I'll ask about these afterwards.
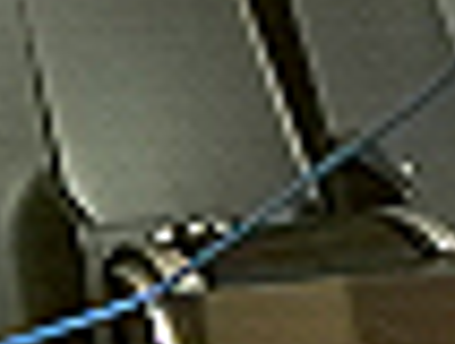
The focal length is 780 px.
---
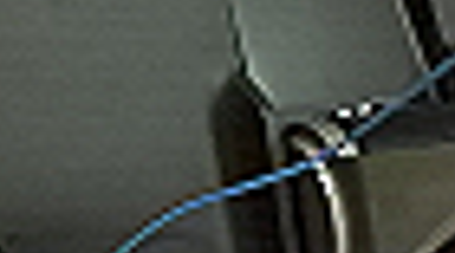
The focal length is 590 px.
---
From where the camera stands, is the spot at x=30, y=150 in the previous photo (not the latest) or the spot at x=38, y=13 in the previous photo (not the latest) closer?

The spot at x=30, y=150 in the previous photo (not the latest).

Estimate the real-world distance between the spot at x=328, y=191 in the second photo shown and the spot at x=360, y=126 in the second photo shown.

56 millimetres.

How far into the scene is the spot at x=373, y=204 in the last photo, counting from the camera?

344 millimetres.

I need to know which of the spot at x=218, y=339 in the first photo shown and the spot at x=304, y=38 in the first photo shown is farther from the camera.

The spot at x=304, y=38 in the first photo shown.

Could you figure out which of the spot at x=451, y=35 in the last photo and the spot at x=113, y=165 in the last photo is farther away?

The spot at x=451, y=35 in the last photo.

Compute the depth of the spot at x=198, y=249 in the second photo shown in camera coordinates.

411 millimetres.

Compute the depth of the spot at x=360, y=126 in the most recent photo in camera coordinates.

390 millimetres.

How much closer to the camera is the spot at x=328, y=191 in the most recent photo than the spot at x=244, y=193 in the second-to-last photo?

167 millimetres.

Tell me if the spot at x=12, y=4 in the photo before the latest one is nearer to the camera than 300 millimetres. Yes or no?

No.

